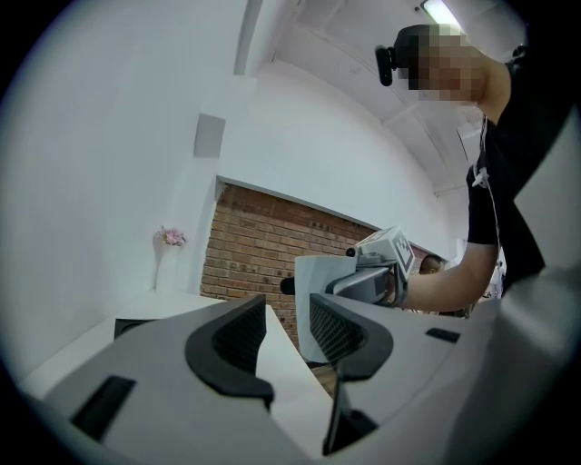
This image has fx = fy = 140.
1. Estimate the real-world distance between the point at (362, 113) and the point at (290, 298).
approx. 214 centimetres
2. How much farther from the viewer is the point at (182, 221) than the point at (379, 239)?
approx. 38 centimetres
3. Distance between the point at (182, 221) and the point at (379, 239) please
approx. 75 centimetres
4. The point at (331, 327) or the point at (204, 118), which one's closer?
the point at (331, 327)
